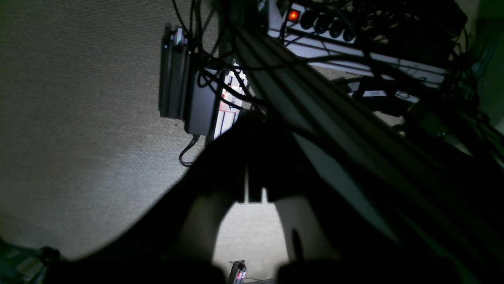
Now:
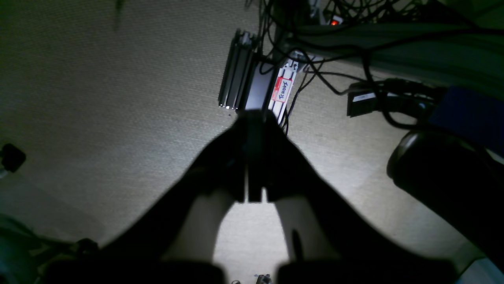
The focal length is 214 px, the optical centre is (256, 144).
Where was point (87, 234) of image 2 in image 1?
[46, 243]
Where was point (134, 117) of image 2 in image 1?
[58, 134]
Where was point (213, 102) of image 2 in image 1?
[153, 112]
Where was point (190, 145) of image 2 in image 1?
[134, 158]
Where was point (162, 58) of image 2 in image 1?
[72, 65]
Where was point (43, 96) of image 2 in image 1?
out of view
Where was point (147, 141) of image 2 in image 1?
[81, 157]
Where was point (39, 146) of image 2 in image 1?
out of view
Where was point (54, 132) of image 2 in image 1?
out of view
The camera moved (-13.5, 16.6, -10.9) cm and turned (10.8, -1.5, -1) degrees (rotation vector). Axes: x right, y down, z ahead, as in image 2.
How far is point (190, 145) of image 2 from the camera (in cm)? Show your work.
In image 1: (134, 158)
Lens distortion: small
With the camera's turn undone = (134, 158) rotated by (-10.8, 1.5, 1) degrees = (137, 197)
Disparity in x = 137 - 190 = -53 px
Pixels from centre = 137 - 256 = -119 px
Depth = (focal length * move right - pixels from centre * move ahead) / disparity = (214 * (-13.5) - (-119) * (-10.9)) / (-53) = (-2889 - 1297.1) / (-53) = -4186.1 / (-53) = 79.0 cm
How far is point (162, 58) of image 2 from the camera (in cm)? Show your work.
In image 1: (72, 65)
Lens distortion: small
With the camera's turn undone = (72, 65) rotated by (-10.8, 1.5, 1) degrees = (91, 107)
Disparity in x = 91 - 162 = -71 px
Pixels from centre = 91 - 256 = -165 px
Depth = (focal length * move right - pixels from centre * move ahead) / disparity = (214 * (-13.5) - (-165) * (-10.9)) / (-71) = (-2889 - 1798.5) / (-71) = -4687.5 / (-71) = 66.0 cm
